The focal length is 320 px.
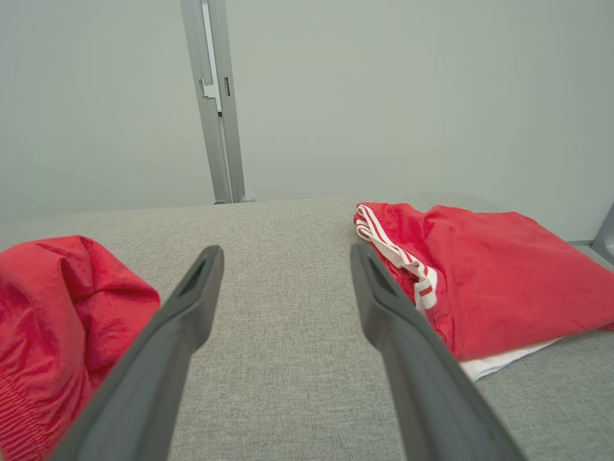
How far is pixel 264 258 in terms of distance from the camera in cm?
31.4

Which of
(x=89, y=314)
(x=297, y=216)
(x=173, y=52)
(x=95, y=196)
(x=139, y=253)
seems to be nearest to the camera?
(x=89, y=314)

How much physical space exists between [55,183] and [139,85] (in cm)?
31.9

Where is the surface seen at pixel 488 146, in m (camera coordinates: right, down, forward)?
(0.410, -0.191, 0.752)

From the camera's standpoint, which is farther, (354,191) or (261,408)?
(354,191)

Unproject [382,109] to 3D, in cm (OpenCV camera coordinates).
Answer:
(16.0, -25.6, 68.7)

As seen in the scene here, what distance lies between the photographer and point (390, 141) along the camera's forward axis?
72.4 centimetres

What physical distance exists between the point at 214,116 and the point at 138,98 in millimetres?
158

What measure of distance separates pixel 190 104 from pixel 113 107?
0.528ft

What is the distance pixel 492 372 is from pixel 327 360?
4.27 inches

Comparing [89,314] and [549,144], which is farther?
[549,144]

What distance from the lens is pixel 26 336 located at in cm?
15.0

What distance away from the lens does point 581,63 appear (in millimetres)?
674

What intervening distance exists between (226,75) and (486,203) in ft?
1.704

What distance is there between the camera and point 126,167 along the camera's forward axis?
26.63 inches

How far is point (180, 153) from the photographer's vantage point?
67.8cm

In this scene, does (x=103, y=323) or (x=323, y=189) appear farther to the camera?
(x=323, y=189)

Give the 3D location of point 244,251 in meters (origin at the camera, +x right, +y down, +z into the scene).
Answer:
(-0.065, 0.023, 0.325)

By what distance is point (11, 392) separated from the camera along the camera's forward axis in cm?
13.7

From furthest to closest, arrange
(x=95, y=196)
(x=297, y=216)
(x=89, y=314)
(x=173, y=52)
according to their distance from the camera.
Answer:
(x=95, y=196) → (x=173, y=52) → (x=297, y=216) → (x=89, y=314)

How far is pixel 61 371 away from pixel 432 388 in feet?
0.586

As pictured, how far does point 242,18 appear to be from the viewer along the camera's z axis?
1.876 feet

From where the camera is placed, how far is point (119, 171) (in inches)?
26.78
